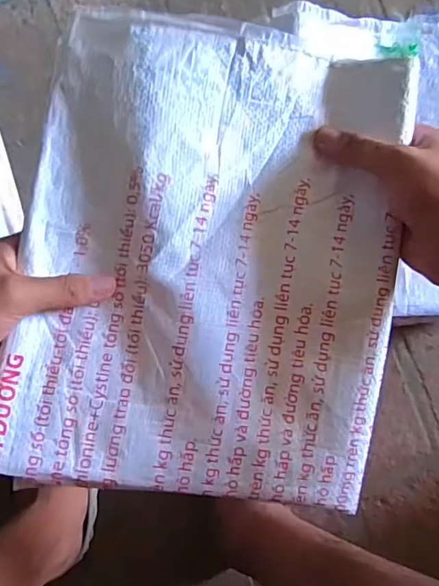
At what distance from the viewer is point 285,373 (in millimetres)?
358

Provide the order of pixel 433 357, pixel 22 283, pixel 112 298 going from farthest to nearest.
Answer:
pixel 433 357, pixel 112 298, pixel 22 283

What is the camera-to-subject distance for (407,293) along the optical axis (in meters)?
0.567

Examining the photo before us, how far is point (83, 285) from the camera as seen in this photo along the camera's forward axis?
34.6 centimetres

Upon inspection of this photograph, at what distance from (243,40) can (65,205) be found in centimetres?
16.9

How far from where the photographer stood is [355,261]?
0.363 metres

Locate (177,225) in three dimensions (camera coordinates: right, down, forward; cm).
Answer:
(-2.9, -4.6, 35.1)

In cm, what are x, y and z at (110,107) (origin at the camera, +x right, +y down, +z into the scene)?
(-7.5, -12.8, 35.4)

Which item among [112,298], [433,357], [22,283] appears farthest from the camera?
[433,357]

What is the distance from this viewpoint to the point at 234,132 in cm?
36.4

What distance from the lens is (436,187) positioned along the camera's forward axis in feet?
1.054

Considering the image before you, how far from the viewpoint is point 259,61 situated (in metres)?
0.362

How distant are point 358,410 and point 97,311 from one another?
196 mm

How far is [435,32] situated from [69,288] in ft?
1.740

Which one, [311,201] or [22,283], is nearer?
[22,283]

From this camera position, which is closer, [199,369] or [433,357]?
[199,369]

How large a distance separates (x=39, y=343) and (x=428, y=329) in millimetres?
483

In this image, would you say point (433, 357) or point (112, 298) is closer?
point (112, 298)

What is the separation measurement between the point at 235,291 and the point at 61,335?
4.89 inches

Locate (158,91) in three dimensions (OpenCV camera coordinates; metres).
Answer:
(-0.042, -0.137, 0.353)

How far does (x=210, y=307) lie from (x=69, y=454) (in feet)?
0.446

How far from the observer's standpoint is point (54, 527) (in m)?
0.477

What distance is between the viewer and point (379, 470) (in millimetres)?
640
